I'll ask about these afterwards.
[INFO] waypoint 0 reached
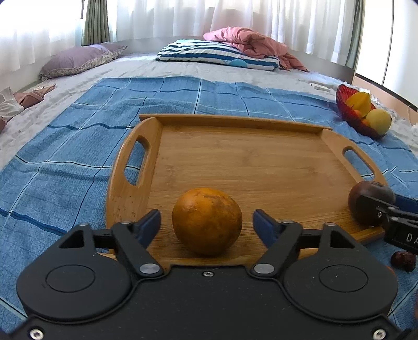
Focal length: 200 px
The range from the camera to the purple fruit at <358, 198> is 0.165 m.
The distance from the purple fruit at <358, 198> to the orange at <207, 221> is 0.170 m.
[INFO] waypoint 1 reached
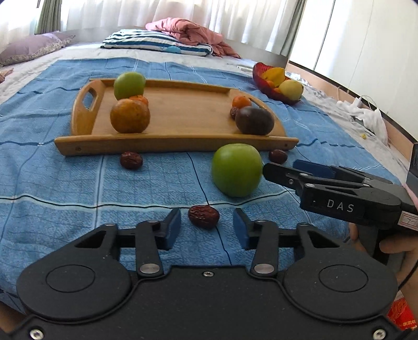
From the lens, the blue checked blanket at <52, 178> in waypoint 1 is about 0.159 m away.
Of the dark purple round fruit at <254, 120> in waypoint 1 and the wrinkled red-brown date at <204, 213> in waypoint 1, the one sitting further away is the dark purple round fruit.
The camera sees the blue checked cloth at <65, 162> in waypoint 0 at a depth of 0.225 m.
